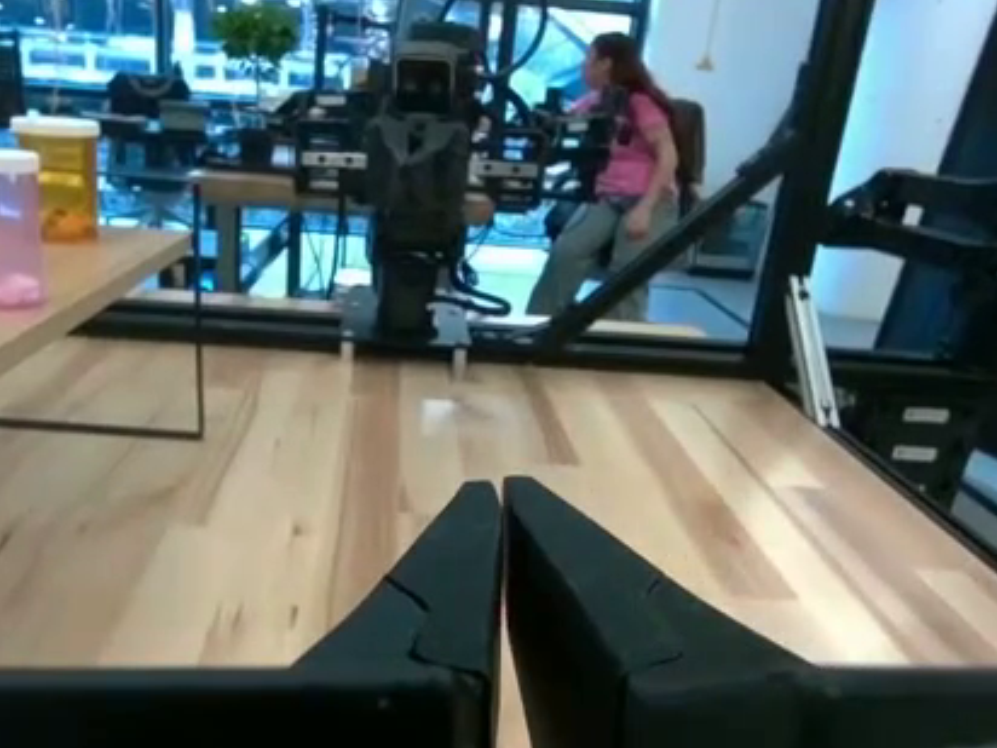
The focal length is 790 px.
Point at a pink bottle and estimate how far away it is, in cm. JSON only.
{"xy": [6, 168], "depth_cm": 29.9}
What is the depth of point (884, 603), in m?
0.433
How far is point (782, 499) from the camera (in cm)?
54.3
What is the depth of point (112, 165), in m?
4.170
